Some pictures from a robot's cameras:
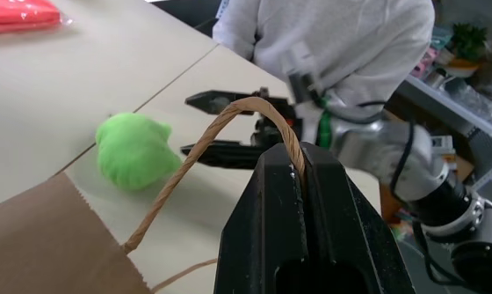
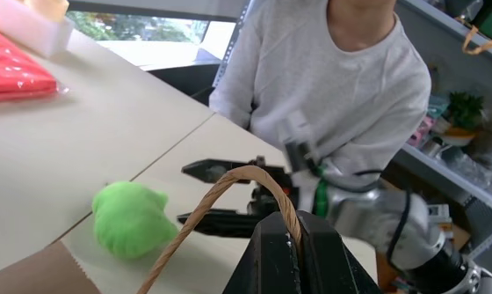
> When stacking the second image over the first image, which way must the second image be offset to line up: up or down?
up
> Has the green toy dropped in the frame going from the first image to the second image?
yes
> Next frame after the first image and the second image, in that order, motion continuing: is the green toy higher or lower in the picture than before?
lower
